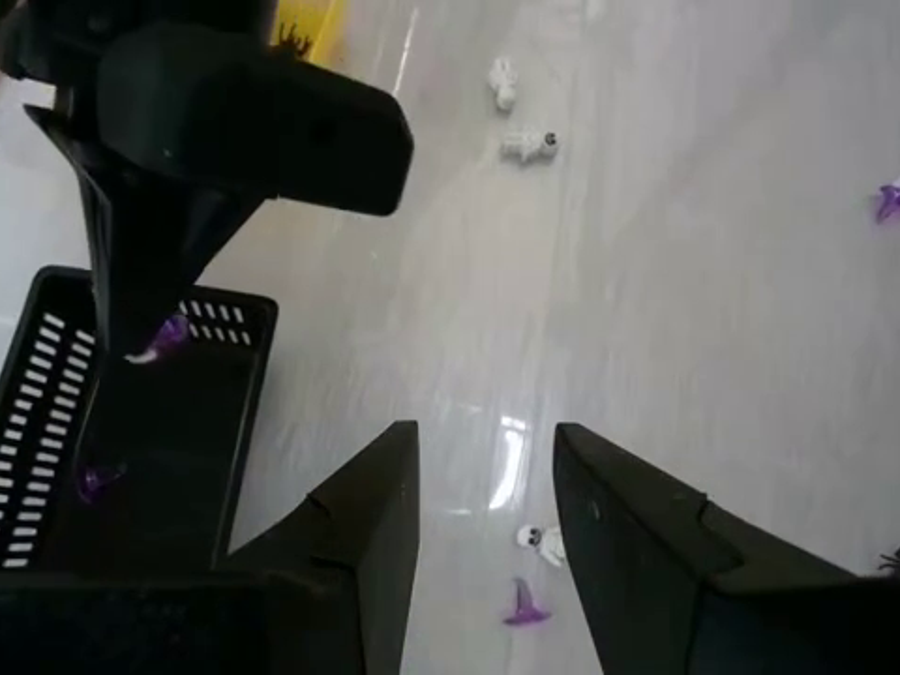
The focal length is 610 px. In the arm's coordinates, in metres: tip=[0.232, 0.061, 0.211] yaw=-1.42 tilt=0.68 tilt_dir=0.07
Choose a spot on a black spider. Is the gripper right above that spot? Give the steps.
Black spider: at (899, 561)
Where the gripper would land: (429, 517)
Gap right in the picture ≈ 0.256 m
Gap up in the picture ≈ -0.023 m
Picture right, in the arm's axes = (cos(yaw), sin(yaw)) = (cos(-1.42), sin(-1.42)) = (0.150, -0.989)
Picture up, in the arm's axes = (-sin(yaw), cos(yaw)) = (0.989, 0.150)
Move = gap right · picture right + gap up · picture up = 0.256 · (0.150, -0.989) + (-0.023) · (0.989, 0.150) = (0.016, -0.257) m
Goal = tip + move = (0.232, 0.061) + (0.016, -0.257) = (0.248, -0.196) m
Length of the move = √(0.016² + (-0.257)²) = 0.257 m
Lined up (within 0.02 m)? 0.257 ≥ 0.02, so no
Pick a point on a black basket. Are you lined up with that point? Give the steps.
Black basket: at (156, 419)
Where the gripper would land: (429, 517)
Gap right in the picture ≈ -0.141 m
Gap up in the picture ≈ 0.048 m
Picture right, in the arm's axes = (cos(yaw), sin(yaw)) = (cos(-1.42), sin(-1.42)) = (0.150, -0.989)
Picture up, in the arm's axes = (-sin(yaw), cos(yaw)) = (0.989, 0.150)
Move = gap right · picture right + gap up · picture up = -0.141 · (0.150, -0.989) + 0.048 · (0.989, 0.150) = (0.026, 0.147) m
Goal = tip + move = (0.232, 0.061) + (0.026, 0.147) = (0.258, 0.208) m
Length of the move = √(0.026² + 0.147²) = 0.149 m
Lined up (within 0.02 m)? 0.149 ≥ 0.02, so no
